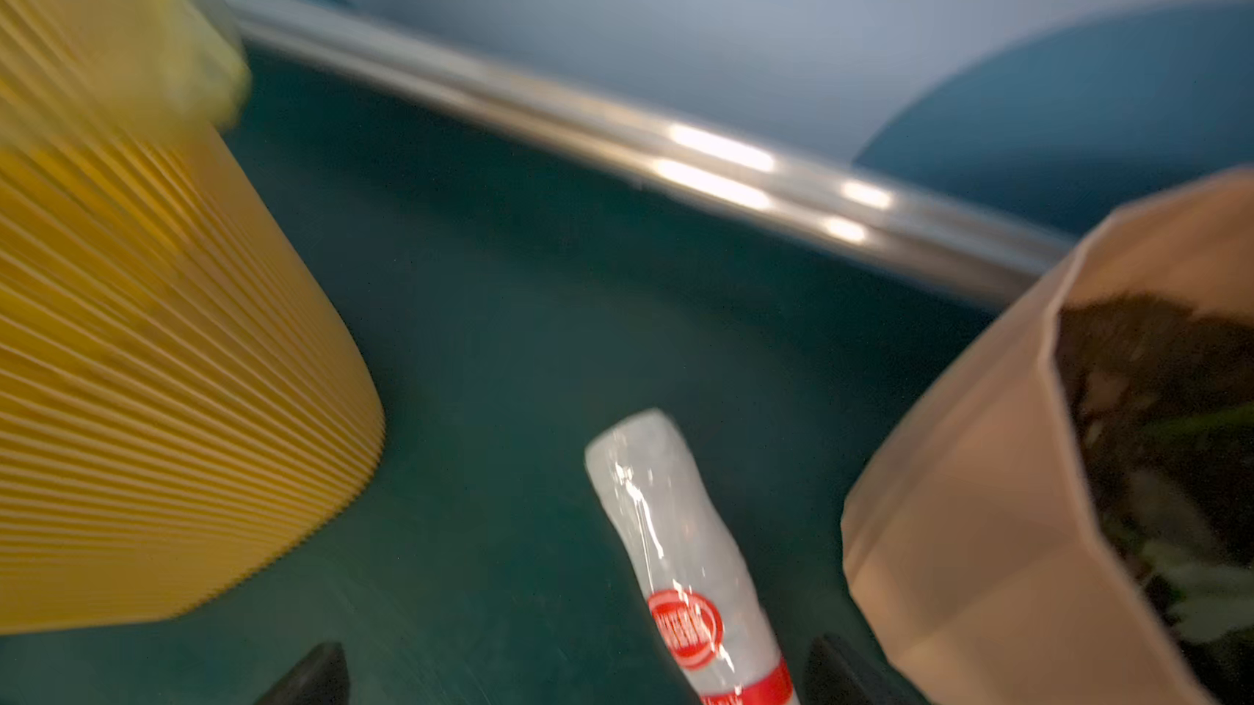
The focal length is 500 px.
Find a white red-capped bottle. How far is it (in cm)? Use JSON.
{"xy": [685, 582], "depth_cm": 24.7}
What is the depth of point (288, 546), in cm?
30.6
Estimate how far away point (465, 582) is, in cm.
30.0
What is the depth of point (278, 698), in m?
0.075
